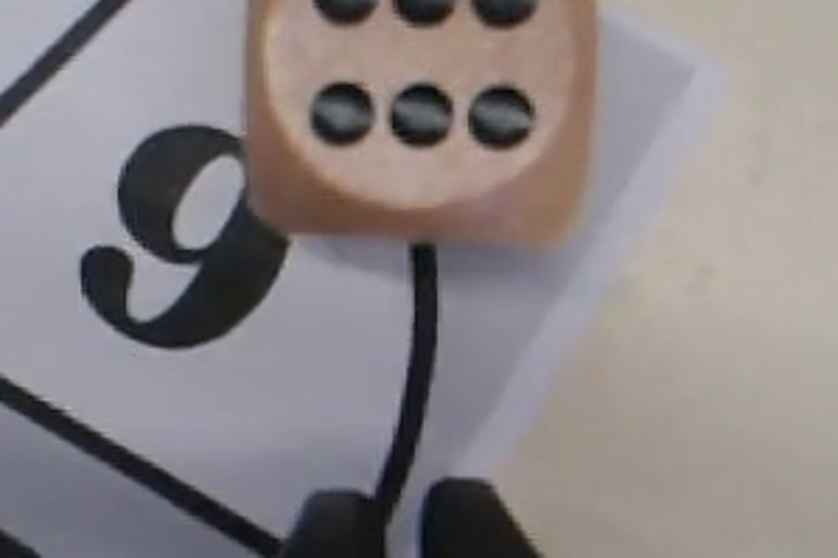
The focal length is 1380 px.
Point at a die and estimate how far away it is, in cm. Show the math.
Pixel: (419, 105)
Edge pixels: (248, 53), (595, 74)
Span in the image = √((595 − 248)² + (74 − 53)²) = 348 px
True span ≈ 2.9 cm
Distance from the camera = focal length × true span / span in the image = 1380 × 2.9 / 348 = 11.5 cm
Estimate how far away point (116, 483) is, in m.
0.143
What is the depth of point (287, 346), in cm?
14.3
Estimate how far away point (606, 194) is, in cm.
14.2
